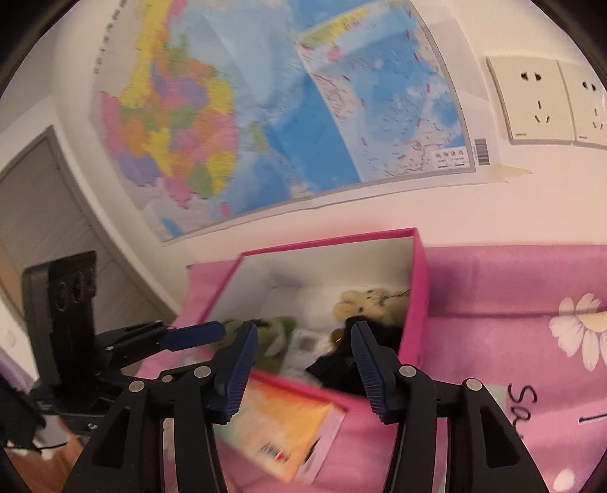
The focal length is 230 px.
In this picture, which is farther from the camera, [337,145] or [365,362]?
[337,145]

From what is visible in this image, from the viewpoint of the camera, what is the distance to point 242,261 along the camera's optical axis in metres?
0.383

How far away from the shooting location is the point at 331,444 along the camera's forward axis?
19.2cm

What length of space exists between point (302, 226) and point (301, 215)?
0.83 inches

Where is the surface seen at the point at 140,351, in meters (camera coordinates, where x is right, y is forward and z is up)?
(-0.137, 0.149, -0.070)

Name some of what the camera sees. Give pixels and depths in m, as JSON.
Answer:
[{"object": "bear", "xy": [364, 303], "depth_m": 0.266}]

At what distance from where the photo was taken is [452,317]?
0.229 metres

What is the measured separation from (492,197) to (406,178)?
101 mm

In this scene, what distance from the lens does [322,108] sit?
8.20 inches

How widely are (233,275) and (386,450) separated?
32.5cm

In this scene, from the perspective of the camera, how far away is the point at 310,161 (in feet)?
0.875

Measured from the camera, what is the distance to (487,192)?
0.181 metres

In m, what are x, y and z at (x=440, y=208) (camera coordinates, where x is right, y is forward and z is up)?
(0.153, 0.228, 0.067)

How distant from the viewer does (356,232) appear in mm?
317

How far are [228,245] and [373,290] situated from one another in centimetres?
35.3

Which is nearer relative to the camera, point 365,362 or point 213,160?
point 365,362

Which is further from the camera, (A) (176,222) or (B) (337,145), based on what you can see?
(A) (176,222)

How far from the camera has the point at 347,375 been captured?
0.653ft
